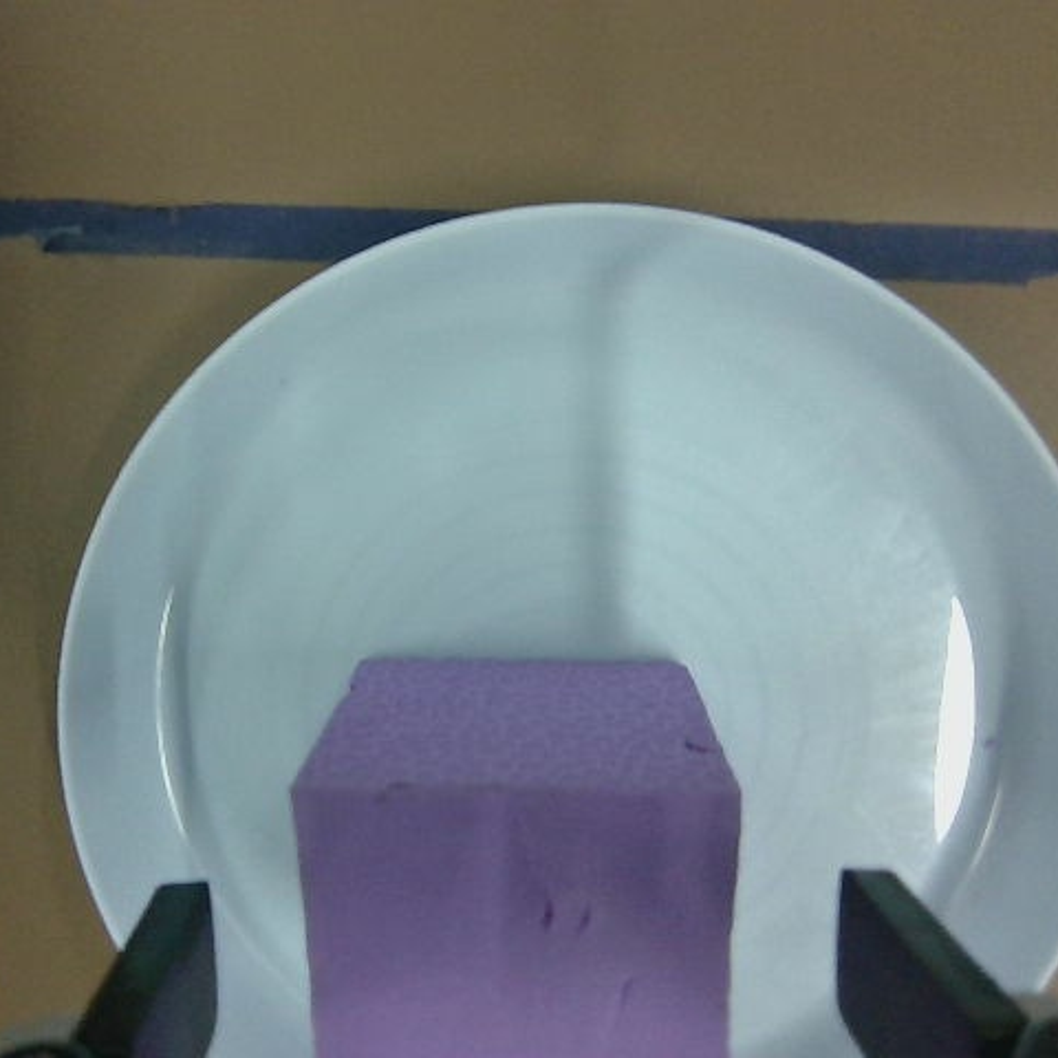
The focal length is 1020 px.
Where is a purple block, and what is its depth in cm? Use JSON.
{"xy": [516, 858], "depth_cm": 14.1}
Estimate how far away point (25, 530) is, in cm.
20.7
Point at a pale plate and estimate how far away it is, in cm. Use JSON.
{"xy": [616, 441], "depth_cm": 19.2}
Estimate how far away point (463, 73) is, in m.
0.189
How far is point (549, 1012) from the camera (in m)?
0.143
